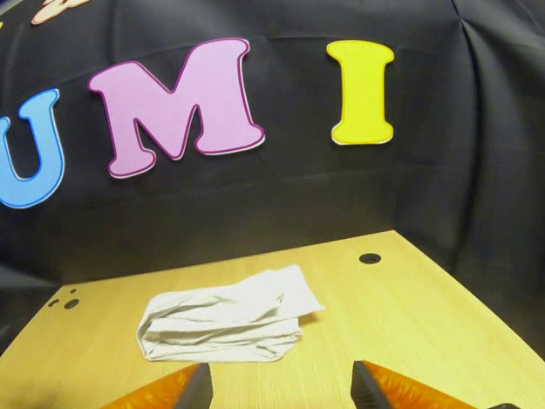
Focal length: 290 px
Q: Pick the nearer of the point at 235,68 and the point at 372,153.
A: The point at 235,68
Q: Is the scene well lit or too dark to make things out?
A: Well lit and easy to see
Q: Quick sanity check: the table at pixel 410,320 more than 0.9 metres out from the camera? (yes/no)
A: No
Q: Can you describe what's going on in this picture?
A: A folded whitish cloth lies on a light wooden tabletop, with the tips of an orange and dark gripper showing at the bottom edge. Behind the table hangs a black sheet decorated with big colourful letters, including a blue U, a pink M and a yellow I.
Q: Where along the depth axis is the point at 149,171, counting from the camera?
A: 0.596 metres
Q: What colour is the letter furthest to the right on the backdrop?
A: The letter furthest to the right is yellow.
